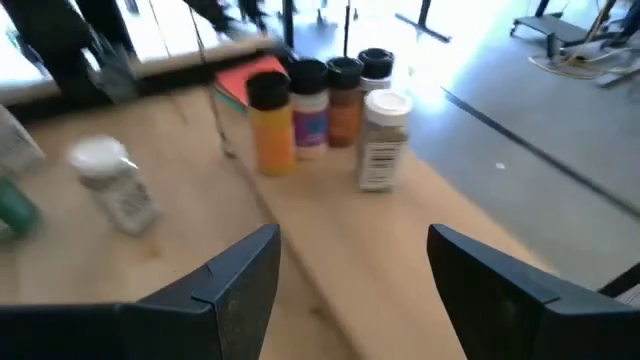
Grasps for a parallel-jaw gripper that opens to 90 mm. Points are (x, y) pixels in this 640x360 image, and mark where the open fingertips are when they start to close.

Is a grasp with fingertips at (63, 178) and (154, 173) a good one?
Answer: Yes

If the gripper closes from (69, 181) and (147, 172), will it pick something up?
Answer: Yes

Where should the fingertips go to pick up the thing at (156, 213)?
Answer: [[70, 191], [143, 160]]

